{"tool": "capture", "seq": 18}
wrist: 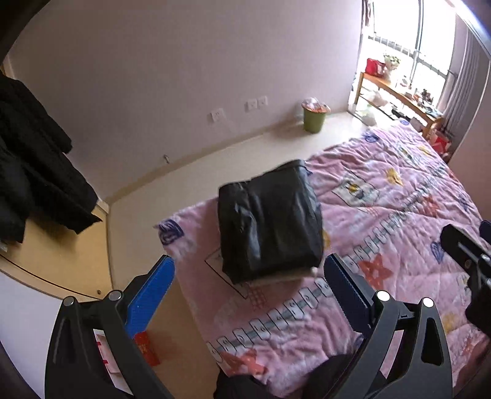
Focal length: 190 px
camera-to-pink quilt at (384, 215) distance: 23.9 in.
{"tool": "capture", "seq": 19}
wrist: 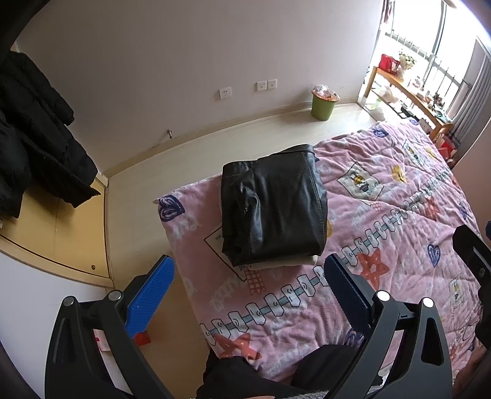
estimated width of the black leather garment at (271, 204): 12.2 in.
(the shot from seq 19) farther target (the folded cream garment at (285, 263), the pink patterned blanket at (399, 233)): The pink patterned blanket.
